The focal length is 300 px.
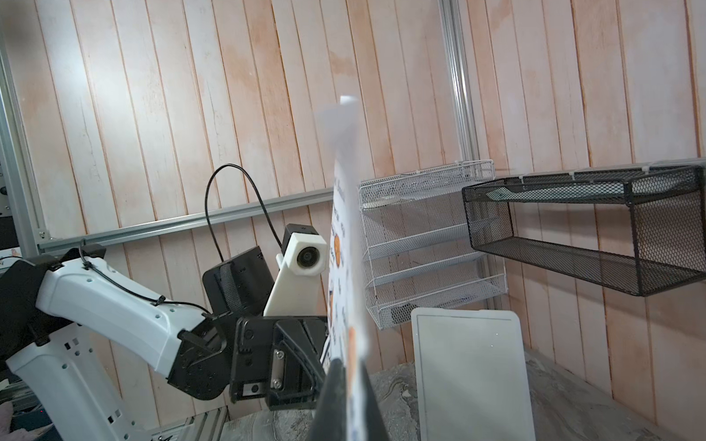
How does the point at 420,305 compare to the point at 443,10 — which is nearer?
the point at 420,305

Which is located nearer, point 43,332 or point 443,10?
point 43,332

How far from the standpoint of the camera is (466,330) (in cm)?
48.3

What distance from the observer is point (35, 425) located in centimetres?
70.2

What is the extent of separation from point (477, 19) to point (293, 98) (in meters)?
0.48

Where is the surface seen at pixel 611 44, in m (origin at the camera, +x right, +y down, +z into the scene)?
(0.403, -0.256, 0.455)

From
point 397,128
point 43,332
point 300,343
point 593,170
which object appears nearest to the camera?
point 300,343

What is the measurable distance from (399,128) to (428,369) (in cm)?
52.1

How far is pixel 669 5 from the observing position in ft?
1.27

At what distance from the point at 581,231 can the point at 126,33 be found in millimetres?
1000

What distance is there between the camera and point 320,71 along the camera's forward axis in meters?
0.71

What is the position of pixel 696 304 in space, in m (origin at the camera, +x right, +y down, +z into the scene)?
(0.482, 0.109, 0.428)

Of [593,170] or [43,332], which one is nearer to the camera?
[43,332]

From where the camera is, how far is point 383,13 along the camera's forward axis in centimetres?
73.1

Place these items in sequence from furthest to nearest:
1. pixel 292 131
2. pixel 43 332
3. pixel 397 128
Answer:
pixel 397 128 → pixel 292 131 → pixel 43 332

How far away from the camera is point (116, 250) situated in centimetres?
64.6

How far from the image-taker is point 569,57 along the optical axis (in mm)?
516

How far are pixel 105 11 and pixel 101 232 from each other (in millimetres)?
442

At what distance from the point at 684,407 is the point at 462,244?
0.41 metres

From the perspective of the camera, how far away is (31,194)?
59.2 cm

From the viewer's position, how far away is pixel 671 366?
1.548 feet

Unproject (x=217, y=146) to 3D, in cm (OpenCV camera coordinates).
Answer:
(-31.4, -16.1, 67.8)

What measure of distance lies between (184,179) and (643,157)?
84.8cm
